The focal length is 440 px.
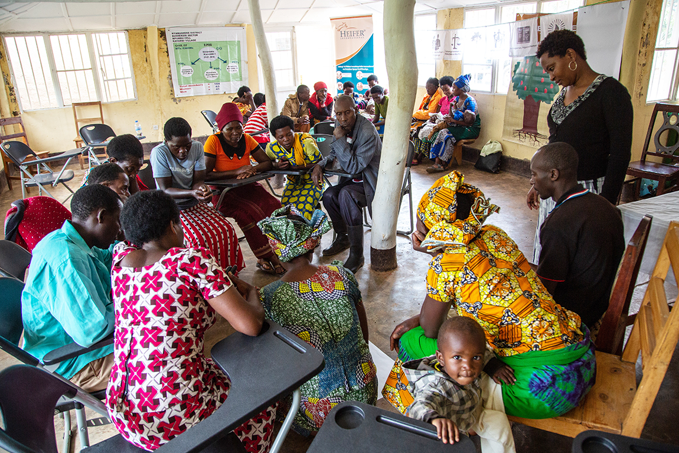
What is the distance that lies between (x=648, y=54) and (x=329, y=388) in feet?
17.0

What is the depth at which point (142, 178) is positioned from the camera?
379 centimetres

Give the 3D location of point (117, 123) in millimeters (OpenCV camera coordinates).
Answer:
(-4569, -2118, 9075)

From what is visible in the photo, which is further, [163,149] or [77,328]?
[163,149]

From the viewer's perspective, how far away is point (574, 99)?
260cm

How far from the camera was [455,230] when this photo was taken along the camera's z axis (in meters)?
1.60

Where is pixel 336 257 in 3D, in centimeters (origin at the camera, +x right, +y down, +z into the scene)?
(-3, 30, 425)

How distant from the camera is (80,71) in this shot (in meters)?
8.72

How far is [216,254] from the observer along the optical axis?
10.9ft

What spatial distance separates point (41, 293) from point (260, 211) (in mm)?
2225

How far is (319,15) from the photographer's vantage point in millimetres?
10033

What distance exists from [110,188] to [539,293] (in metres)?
2.17

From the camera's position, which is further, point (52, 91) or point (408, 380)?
point (52, 91)

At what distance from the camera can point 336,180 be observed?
6.75 m

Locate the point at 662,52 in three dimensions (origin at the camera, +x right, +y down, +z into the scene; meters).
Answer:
(3.56, -1.91, 4.89)

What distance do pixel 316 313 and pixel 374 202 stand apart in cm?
203

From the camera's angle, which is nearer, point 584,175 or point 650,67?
point 584,175

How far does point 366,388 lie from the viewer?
1959 mm

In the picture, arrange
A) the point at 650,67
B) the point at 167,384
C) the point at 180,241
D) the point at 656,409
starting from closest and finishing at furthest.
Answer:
1. the point at 167,384
2. the point at 180,241
3. the point at 656,409
4. the point at 650,67

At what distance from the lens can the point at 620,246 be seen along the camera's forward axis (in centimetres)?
194

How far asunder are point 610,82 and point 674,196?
0.83m

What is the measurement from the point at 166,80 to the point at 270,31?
2728 millimetres

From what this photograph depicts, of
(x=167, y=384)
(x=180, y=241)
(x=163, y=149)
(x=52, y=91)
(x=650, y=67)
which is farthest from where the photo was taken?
(x=52, y=91)
